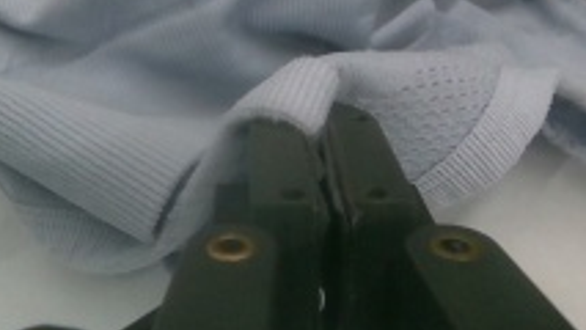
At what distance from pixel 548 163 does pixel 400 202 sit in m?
0.21

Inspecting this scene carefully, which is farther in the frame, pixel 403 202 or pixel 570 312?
pixel 570 312

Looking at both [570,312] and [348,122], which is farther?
[570,312]

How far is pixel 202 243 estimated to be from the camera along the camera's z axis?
0.243 ft

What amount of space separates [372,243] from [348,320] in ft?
0.04

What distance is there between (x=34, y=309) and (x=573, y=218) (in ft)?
0.69

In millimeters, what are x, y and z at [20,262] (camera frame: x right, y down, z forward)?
(-77, 27, 165)

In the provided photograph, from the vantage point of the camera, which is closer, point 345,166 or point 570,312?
point 345,166

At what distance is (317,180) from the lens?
0.297ft

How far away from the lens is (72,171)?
0.441 ft

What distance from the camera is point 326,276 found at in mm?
86

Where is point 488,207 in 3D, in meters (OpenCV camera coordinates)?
(0.076, 0.016, 0.243)

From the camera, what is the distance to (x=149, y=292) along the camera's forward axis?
0.18 meters

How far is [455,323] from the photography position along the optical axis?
0.204 feet

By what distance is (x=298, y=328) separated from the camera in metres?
0.08

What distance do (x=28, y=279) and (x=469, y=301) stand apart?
136 mm

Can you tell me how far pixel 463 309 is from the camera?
2.53 inches
